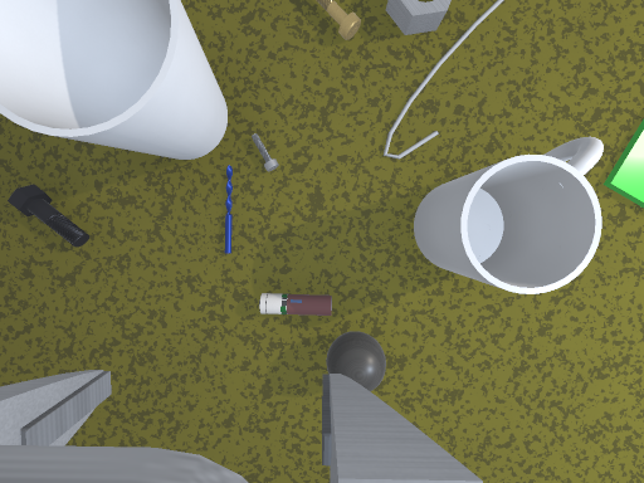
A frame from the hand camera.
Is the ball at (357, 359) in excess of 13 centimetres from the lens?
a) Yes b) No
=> a) Yes
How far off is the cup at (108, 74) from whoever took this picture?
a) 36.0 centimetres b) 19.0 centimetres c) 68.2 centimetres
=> b) 19.0 centimetres
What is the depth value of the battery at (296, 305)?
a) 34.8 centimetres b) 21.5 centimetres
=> b) 21.5 centimetres
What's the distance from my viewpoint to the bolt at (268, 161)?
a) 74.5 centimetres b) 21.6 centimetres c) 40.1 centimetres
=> b) 21.6 centimetres
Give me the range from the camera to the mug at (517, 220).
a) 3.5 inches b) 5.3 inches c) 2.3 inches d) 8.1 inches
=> d) 8.1 inches
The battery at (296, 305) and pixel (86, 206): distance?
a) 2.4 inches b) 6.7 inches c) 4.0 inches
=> b) 6.7 inches
